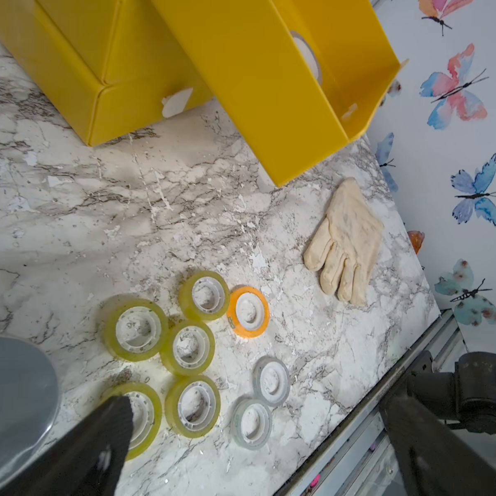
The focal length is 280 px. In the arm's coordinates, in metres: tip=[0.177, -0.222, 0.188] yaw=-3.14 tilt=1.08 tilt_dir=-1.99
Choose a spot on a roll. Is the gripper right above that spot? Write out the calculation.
Roll: at (188, 348)
Spot straight below the gripper: (125, 407)
Gap right in the image ~ 0.046 m
Gap up in the image ~ 0.045 m
Image right, in the arm's axes = (cos(yaw), sin(yaw)) = (cos(-3.14), sin(-3.14)) = (-1.000, -0.002)
Image up, in the arm's axes = (-sin(yaw), cos(yaw)) = (0.002, -1.000)
Move = gap right * image right + gap up * image up = 0.046 * (-1.000, -0.002) + 0.045 * (0.002, -1.000) = (-0.046, -0.045) m
New position = tip + move = (0.177, -0.222) + (-0.046, -0.045) = (0.131, -0.267) m
Distance to move = sqrt((-0.046)**2 + (-0.045)**2) = 0.064 m
Lined up (within 0.02 m)? 0.064 >= 0.02, so no
